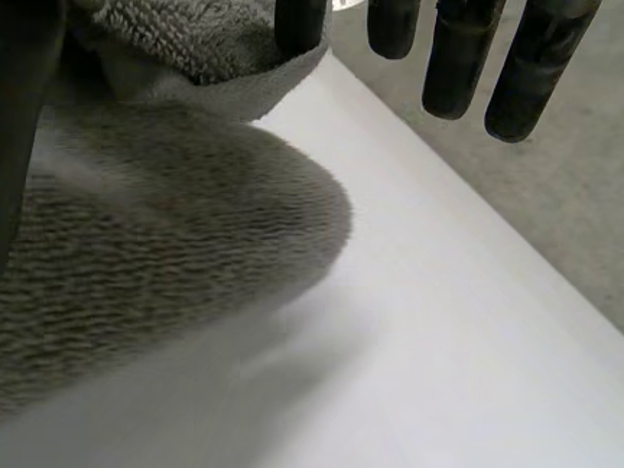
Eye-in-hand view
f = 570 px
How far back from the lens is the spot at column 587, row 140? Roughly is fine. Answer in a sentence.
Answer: I'd estimate 0.63 meters.
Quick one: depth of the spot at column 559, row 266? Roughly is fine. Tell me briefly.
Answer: 0.65 meters, roughly.
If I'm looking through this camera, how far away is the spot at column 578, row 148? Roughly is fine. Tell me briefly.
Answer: 0.63 meters or so.
